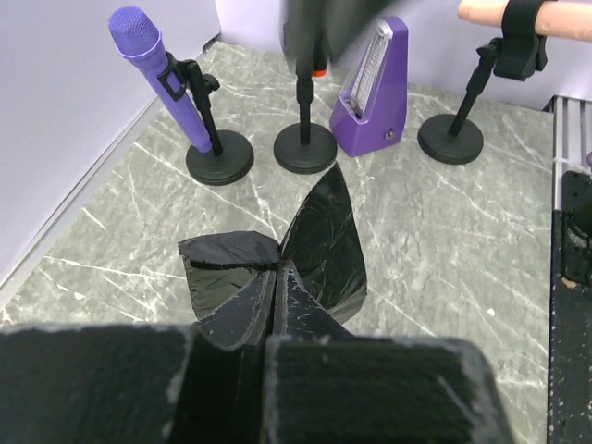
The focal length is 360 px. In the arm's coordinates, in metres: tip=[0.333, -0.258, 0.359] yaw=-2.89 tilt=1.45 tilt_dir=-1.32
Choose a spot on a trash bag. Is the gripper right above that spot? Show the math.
Trash bag: pixel (223, 263)
Spot straight below the gripper: (303, 391)
Error right in the image ~ -0.021 m
Error up in the image ~ -0.003 m
Image right, in the arm's axes = (cos(yaw), sin(yaw)) = (cos(-2.89), sin(-2.89)) = (-0.969, -0.249)
Image up, in the arm's axes = (-sin(yaw), cos(yaw)) = (0.249, -0.969)
Move = error right * image right + error up * image up = -0.021 * (-0.969, -0.249) + (-0.003) * (0.249, -0.969) = (0.020, 0.008) m
New position = tip + move = (0.333, -0.258) + (0.020, 0.008) = (0.353, -0.250) m
Length of the move = sqrt(0.020**2 + 0.008**2) = 0.022 m
Lined up (within 0.02 m)? 0.022 >= 0.02, so no
